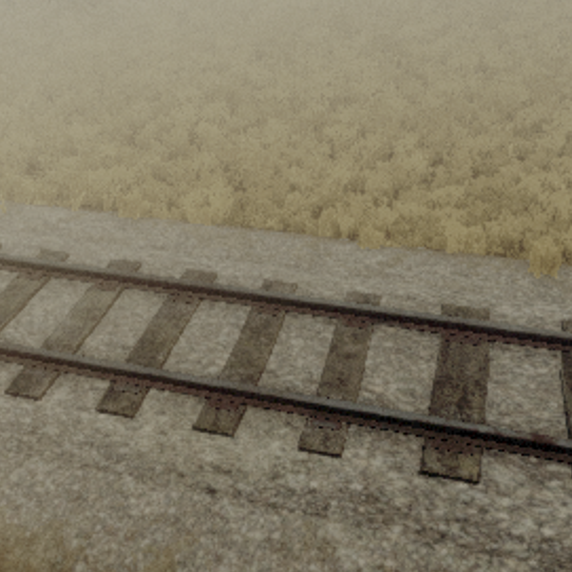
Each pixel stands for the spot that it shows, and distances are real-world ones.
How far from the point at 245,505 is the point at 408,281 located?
3.85 metres

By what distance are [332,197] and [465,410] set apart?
5052 mm

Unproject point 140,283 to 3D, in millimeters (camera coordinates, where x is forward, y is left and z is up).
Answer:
(8631, 1849, 38)

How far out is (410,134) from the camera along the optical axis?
12.6m

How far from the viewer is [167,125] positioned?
44.3ft

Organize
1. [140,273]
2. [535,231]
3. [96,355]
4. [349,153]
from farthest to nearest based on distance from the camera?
[349,153]
[535,231]
[140,273]
[96,355]

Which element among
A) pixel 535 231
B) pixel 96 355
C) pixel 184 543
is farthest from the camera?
pixel 535 231

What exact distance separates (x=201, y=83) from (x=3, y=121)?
4.33m

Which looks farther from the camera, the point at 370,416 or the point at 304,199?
the point at 304,199

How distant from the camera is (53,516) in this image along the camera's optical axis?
20.7 feet

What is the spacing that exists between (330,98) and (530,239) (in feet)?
21.9

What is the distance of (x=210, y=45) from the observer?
1751cm

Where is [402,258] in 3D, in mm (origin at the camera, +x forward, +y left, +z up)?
(9283, -1606, 389)

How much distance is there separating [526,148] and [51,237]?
27.9 ft

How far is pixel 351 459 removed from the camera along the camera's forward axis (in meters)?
6.47

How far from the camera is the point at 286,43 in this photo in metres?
16.7

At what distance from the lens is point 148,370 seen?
7.20 meters

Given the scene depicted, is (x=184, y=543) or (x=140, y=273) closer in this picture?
(x=184, y=543)

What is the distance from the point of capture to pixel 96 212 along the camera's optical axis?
10.9 m

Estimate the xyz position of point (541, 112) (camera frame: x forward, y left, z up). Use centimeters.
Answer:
(1294, -496, 337)

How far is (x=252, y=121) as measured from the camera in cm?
1368

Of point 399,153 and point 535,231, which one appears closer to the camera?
point 535,231

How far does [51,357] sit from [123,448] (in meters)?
1.44
